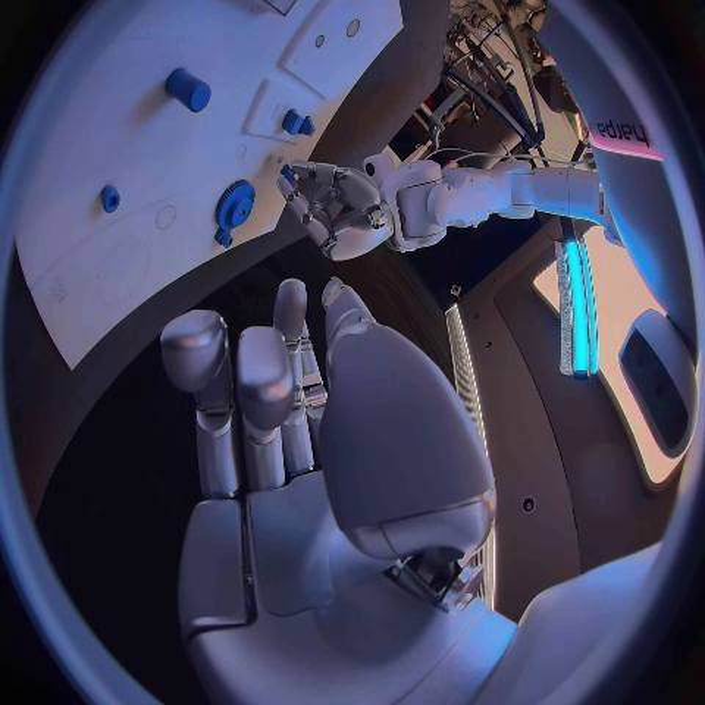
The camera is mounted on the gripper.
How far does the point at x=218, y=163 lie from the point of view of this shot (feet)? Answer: 0.5
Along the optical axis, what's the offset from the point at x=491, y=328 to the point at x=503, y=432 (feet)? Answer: -2.3
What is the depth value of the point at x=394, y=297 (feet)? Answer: 5.5
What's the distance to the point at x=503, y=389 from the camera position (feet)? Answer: 5.0
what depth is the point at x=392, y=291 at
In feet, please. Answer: 5.6
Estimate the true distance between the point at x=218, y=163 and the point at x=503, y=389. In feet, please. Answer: 7.2
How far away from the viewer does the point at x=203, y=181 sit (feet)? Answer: 0.5
